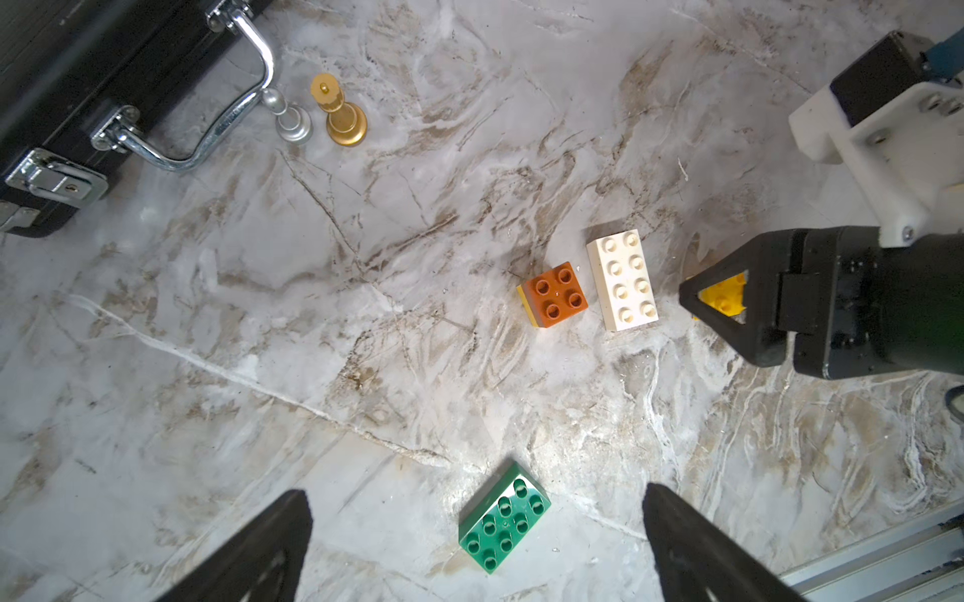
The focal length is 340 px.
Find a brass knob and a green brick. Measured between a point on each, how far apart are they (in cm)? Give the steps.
Brass knob: at (341, 111), depth ≈ 23.2 cm
Green brick: at (504, 521), depth ≈ 23.8 cm
Difference in the image plane ≈ 29.0 cm
Depth difference = 23.8 - 23.2 = 0.6 cm
Total distance = √(difference in the image plane² + depth difference²) = √(29.0² + 0.6²) = 29.0 cm
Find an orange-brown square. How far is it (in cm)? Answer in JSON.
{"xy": [556, 297], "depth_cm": 22.2}
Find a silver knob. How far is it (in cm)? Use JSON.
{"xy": [291, 121], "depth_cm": 24.0}
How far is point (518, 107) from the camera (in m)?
0.26
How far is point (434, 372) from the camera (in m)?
0.26
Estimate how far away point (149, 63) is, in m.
0.21
